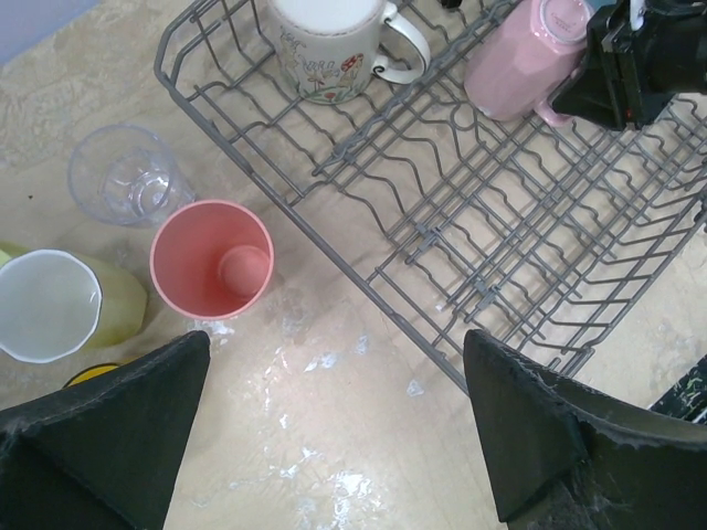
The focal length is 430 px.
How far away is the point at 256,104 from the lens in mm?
445

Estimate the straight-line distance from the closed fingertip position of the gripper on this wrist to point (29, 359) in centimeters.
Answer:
28.3

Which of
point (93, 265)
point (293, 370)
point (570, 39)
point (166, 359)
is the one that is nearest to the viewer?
point (166, 359)

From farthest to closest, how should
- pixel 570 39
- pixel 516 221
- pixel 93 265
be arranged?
pixel 516 221 > pixel 570 39 > pixel 93 265

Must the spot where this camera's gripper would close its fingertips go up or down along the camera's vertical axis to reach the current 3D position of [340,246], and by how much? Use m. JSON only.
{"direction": "up", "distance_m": 0.047}

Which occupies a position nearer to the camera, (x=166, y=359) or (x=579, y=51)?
(x=166, y=359)

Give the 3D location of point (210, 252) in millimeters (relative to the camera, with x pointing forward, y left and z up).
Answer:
(398, 138, 15)

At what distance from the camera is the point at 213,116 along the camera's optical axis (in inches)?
17.55

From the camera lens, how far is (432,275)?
446 millimetres

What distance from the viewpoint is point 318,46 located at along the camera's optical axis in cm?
35.1

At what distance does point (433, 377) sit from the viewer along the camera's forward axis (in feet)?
1.44

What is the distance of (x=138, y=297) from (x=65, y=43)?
28.6 centimetres

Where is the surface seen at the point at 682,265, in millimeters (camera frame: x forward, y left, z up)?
(469, -357, 3)

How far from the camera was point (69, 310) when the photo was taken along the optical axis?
355 mm

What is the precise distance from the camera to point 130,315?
0.37 m

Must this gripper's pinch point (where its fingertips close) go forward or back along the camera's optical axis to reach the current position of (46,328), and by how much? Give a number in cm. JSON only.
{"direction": "forward", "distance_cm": 18.0}

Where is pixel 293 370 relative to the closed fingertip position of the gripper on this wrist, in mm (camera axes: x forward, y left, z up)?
(280, 57, -77)

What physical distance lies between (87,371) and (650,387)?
0.54m

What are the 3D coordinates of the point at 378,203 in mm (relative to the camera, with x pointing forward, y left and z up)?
(449, -20, 68)

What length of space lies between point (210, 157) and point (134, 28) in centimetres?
16.3

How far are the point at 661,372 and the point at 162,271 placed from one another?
0.50 metres

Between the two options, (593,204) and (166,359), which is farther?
(593,204)

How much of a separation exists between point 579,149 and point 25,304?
54.3 cm

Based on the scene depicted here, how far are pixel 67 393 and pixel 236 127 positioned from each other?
1.197 feet

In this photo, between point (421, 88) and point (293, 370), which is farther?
point (421, 88)

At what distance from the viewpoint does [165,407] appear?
0.11m

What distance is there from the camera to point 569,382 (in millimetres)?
95
